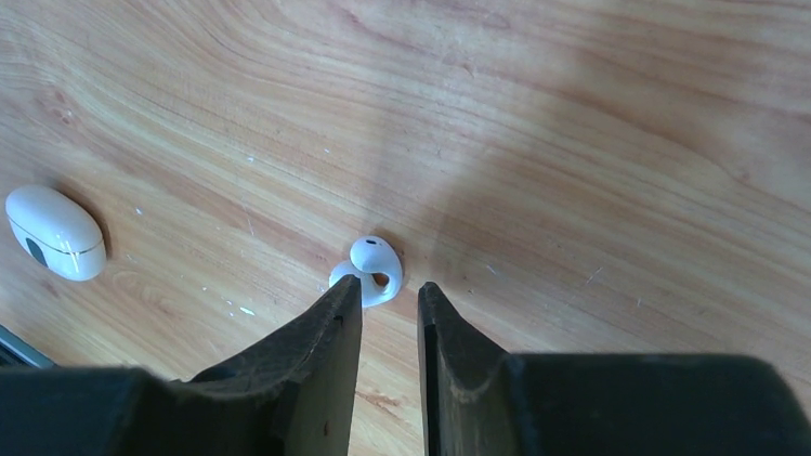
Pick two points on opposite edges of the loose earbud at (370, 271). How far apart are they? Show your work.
True size ≈ 2.0 cm
Opposite edges: (349, 258), (400, 289)
Size in pixels = √((400 − 349)² + (289 − 258)²) = 60 px
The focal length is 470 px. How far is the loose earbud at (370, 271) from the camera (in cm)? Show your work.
Depth = focal length × true size / size in pixels = 470 × 2.0 / 60 = 15.7 cm
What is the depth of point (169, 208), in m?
0.208
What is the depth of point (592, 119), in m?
0.111
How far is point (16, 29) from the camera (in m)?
0.195
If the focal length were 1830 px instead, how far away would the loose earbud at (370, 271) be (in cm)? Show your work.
Depth = focal length × true size / size in pixels = 1830 × 2.0 / 60 = 61.0 cm
